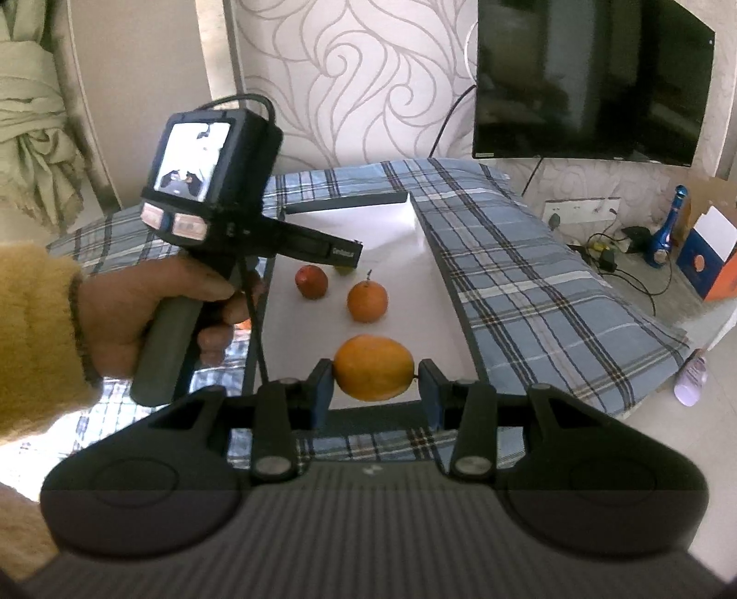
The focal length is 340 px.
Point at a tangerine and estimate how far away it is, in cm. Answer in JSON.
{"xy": [367, 301], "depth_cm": 30.7}
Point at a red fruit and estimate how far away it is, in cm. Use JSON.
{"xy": [311, 281], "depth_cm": 33.5}
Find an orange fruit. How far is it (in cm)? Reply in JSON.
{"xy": [373, 367], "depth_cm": 13.2}
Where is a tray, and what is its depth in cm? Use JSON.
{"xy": [414, 257], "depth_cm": 39.5}
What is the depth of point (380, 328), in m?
0.317
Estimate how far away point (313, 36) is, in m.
0.525
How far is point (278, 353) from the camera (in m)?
0.299
